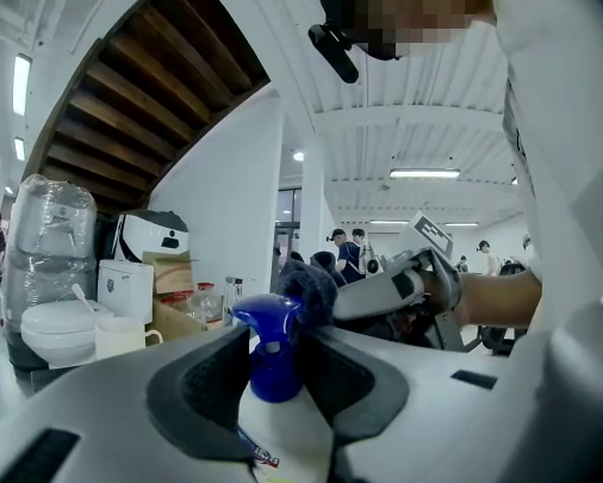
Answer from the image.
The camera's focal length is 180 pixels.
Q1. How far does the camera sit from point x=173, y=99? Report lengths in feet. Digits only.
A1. 3.5

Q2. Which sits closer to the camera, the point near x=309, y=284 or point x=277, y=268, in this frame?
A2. point near x=309, y=284

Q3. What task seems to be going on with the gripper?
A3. Gripping a spray bottle.

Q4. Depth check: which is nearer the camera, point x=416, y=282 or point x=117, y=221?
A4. point x=416, y=282

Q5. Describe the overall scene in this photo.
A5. A gripper is in the foreground of a bright, white-walled indoor space, with a blue-topped spray bottle between its jaws. On the left are a toilet, a cardboard box and a plastic-wrapped item beneath wooden stairs. Several people are in the background, and a person's arm is close by on the right.

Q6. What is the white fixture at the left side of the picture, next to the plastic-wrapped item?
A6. It is a white toilet.

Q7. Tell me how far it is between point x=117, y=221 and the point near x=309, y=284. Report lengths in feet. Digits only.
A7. 5.4

